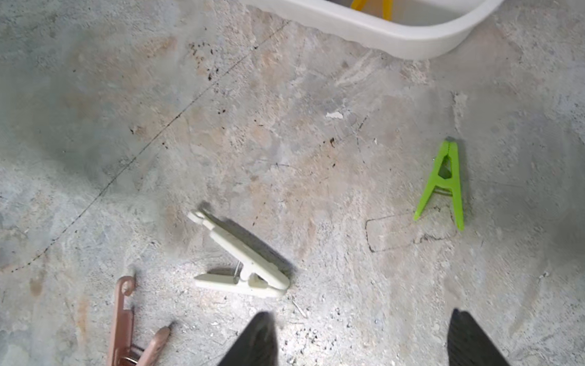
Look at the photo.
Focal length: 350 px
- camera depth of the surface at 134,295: 26.4 cm
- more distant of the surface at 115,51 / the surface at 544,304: the surface at 115,51
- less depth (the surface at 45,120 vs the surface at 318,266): the surface at 318,266
